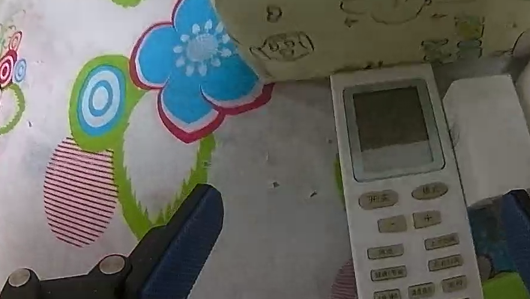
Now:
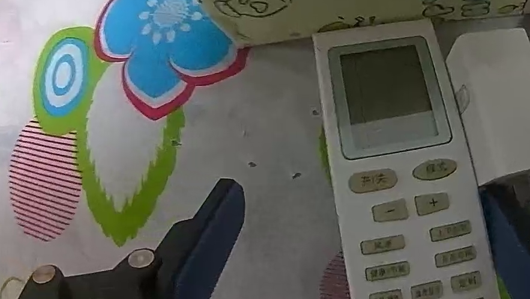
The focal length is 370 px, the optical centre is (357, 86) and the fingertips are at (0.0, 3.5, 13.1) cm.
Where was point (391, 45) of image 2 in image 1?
[396, 86]
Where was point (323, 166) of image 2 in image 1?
[337, 186]
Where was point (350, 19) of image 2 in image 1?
[362, 62]
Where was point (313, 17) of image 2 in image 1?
[330, 61]
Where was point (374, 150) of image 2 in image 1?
[380, 174]
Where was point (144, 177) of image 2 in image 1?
[177, 193]
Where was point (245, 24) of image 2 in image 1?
[273, 65]
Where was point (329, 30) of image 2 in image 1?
[344, 71]
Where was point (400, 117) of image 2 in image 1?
[402, 146]
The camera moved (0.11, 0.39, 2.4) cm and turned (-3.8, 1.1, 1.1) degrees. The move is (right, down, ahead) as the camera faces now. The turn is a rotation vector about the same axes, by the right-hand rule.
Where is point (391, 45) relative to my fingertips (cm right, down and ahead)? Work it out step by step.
In image 1: (396, 86)
Lens distortion: small
Without the rotation = (396, 86) rotated by (3.8, -1.1, -1.1) degrees = (389, 61)
Disparity in y = 61 - 45 = 16 px
Pixels from centre = 61 - 86 = -25 px
Depth = (focal length * move down - pixels from centre * move ahead) / disparity = (370 * 0.39 - (-25) * 2.4) / 16 = (144.3 - (-60)) / 16 = 204.3 / 16 = 12.8 cm
Right of the camera = (x - centre x) * depth / focal length = (391 - 357) * 12.8 / 370 = 1.2 cm
Down from the camera = (y - centre y) * depth / focal length = (45 - 86) * 12.8 / 370 = -1.4 cm
Offset = (right, down, depth) - fingertips = (1.2, -1.4, 12.8) - (0.0, 3.5, 13.1) = (1.2, -4.9, -0.3) cm
Between the fingers? no
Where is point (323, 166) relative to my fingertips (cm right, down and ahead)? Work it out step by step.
In image 1: (337, 186)
Lens distortion: small
Without the rotation = (337, 186) rotated by (3.8, -1.1, -1.1) degrees = (332, 161)
Disparity in x = 332 - 323 = 9 px, too small to triangulate
Depth by eye ≈ 13.0 cm
Right of the camera = (x - centre x) * depth / focal length = (323 - 357) * 13.0 / 370 = -1.2 cm
Down from the camera = (y - centre y) * depth / focal length = (166 - 86) * 13.0 / 370 = 2.8 cm
Offset = (right, down, depth) - fingertips = (-1.2, 2.8, 13.0) - (0.0, 3.5, 13.1) = (-1.2, -0.7, -0.1) cm
Between the fingers? yes
